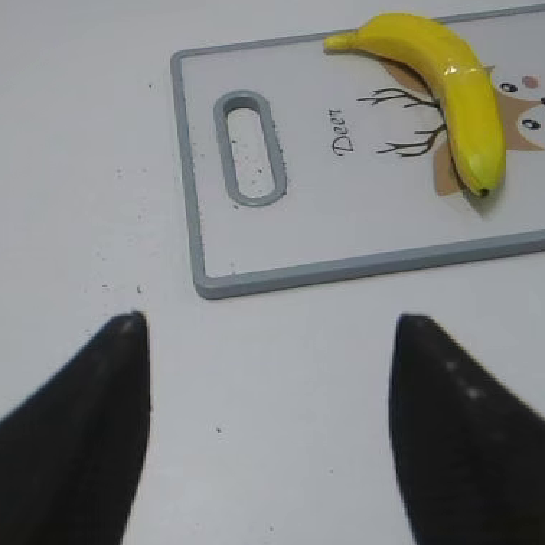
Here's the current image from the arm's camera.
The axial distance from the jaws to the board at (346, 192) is 32.6 centimetres.
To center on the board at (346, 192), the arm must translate right.
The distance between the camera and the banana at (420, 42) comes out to 50.9 centimetres.
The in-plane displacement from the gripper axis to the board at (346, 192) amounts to 5.4 centimetres right and 9.6 centimetres down.
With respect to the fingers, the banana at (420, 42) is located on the right.
